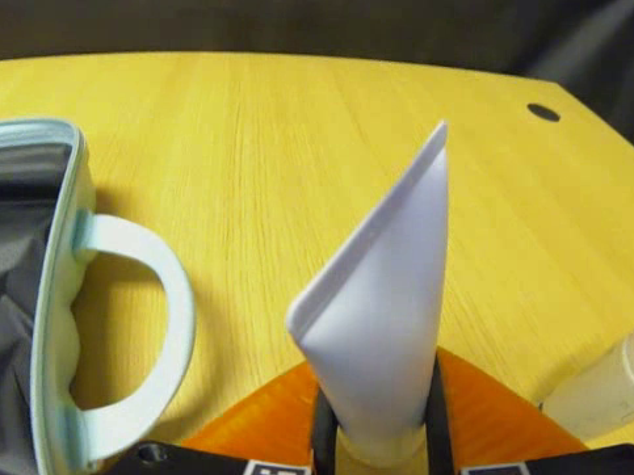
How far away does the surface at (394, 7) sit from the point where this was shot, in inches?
18.9 in
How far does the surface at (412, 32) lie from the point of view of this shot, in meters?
0.518 m
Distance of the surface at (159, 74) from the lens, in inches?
17.8 in
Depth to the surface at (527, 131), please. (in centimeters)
45.4 cm
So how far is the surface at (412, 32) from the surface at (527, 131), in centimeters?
23.5 cm
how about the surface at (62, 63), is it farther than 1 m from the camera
no
